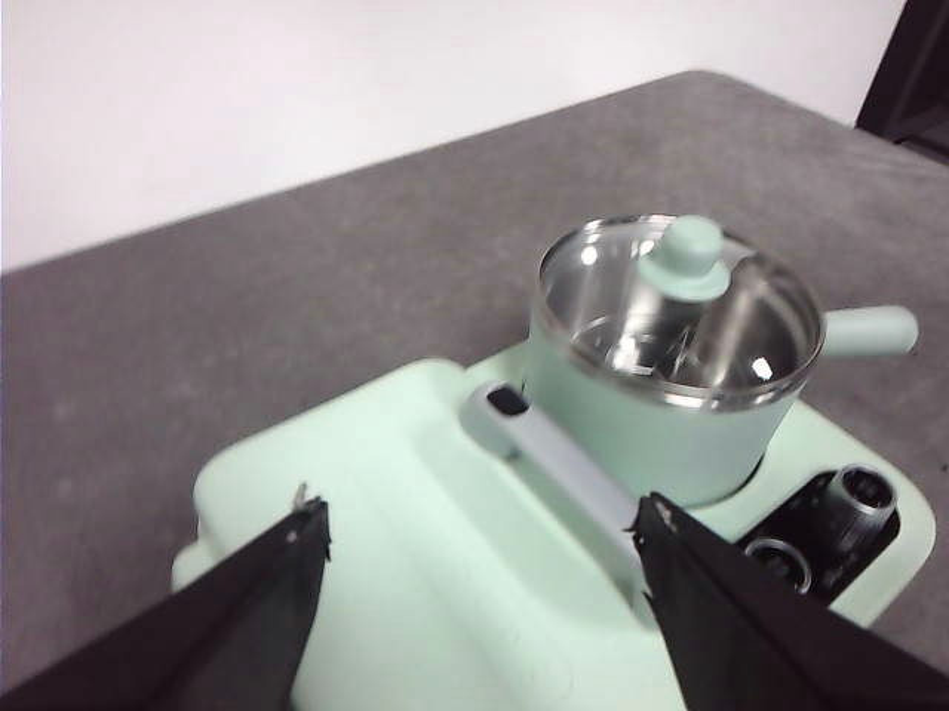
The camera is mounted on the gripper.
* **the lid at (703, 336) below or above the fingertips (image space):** above
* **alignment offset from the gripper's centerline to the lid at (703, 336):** right 5.5 in and down 2.8 in
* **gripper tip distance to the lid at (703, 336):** 13.7 in
